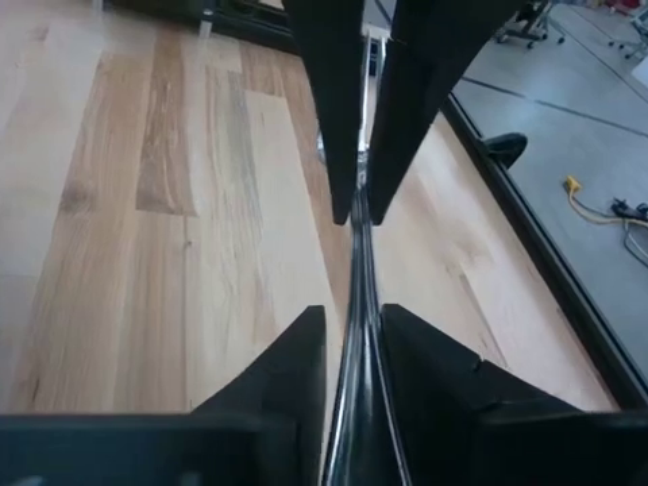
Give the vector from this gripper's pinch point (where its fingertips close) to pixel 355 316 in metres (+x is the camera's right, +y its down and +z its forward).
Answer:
(0.001, 0.000, 0.004)

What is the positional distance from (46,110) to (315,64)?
0.292m

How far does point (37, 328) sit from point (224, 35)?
0.393 m

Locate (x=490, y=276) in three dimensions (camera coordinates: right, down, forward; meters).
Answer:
(0.146, 0.029, 0.387)

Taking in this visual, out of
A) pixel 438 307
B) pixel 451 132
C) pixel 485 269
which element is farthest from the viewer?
pixel 451 132

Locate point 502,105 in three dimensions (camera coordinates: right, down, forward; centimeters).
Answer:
(131.3, -100.6, 324.8)

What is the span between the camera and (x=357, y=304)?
4.50 inches

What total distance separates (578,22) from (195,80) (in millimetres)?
6620

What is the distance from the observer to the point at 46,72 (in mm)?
338

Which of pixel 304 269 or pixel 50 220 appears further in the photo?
pixel 304 269

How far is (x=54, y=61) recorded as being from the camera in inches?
13.77

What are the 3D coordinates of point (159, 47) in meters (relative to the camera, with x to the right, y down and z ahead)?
(-0.161, -0.192, 0.424)

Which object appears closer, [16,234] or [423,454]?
[423,454]

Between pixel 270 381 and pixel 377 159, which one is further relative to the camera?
pixel 377 159

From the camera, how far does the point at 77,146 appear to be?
0.301 m

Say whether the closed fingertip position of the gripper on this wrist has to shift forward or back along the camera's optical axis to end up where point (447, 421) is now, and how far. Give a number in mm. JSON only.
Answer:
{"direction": "back", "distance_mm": 37}

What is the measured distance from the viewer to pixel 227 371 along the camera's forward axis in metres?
0.238

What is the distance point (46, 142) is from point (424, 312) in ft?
0.959

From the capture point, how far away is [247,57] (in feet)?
1.569

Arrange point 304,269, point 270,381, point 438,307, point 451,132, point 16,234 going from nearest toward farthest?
point 270,381 → point 16,234 → point 304,269 → point 438,307 → point 451,132

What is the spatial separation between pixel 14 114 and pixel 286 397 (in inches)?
13.21

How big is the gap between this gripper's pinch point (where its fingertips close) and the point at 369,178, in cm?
4.2

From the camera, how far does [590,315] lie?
0.378 metres

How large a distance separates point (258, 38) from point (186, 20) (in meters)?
0.081

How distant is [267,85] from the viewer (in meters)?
0.456

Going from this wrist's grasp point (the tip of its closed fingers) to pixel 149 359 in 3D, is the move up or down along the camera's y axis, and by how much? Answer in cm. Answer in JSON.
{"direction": "down", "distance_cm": 4.2}

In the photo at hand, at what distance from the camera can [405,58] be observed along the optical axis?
0.108 m
